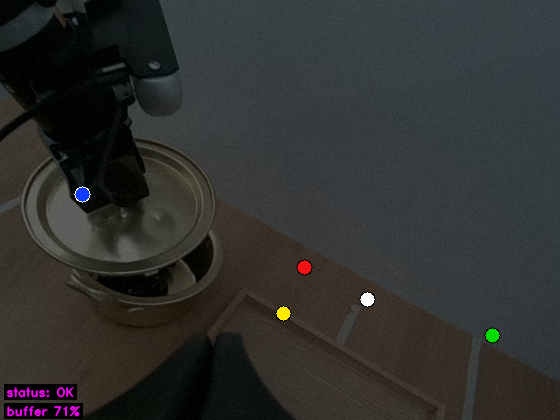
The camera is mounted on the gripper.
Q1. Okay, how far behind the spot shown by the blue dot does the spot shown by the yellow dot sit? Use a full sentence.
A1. The additional distance from the camera to the spot shown by the yellow dot, beyond the spot shown by the blue dot, is 24.3 cm.

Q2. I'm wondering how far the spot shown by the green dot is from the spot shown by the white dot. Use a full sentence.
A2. The real-world distance between the spot shown by the white dot and the spot shown by the green dot is approximately 17.1 cm.

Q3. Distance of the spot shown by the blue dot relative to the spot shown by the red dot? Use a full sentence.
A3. The segment joining the spot shown by the red dot and the spot shown by the blue dot has a length of 38.9 cm.

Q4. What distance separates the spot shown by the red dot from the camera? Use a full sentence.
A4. Seen from the camera, the spot shown by the red dot lies at a depth of 60.9 cm.

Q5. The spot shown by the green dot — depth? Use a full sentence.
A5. The spot shown by the green dot sits 57.9 cm from the camera.

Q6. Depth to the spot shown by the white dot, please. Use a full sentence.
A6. The camera sees the spot shown by the white dot at a depth of 59.3 cm.

